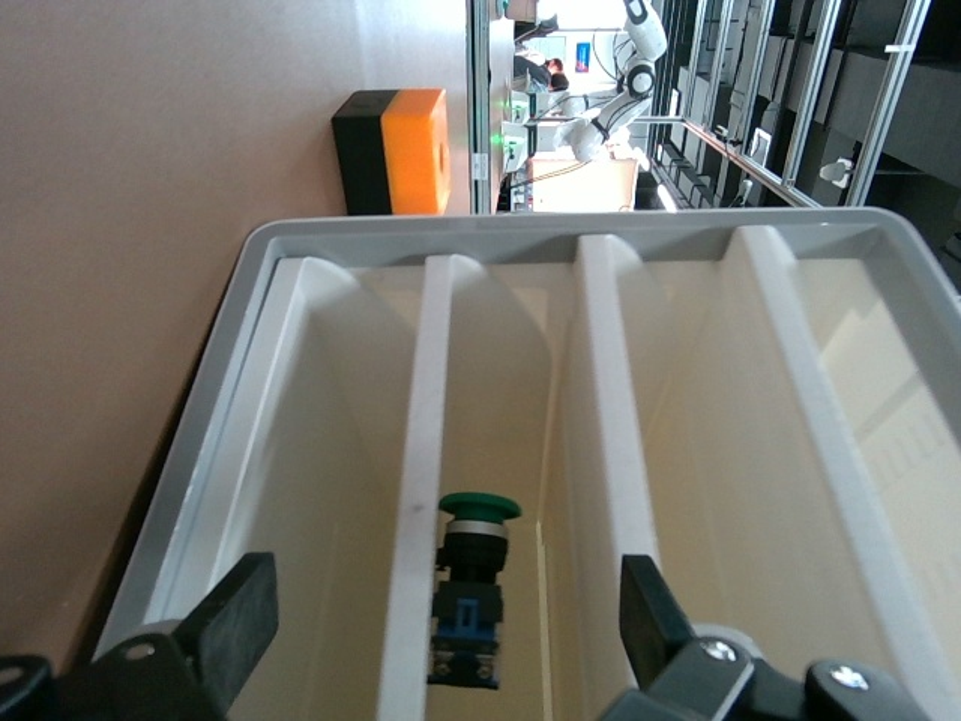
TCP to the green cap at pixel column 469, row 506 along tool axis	3.6 inches.
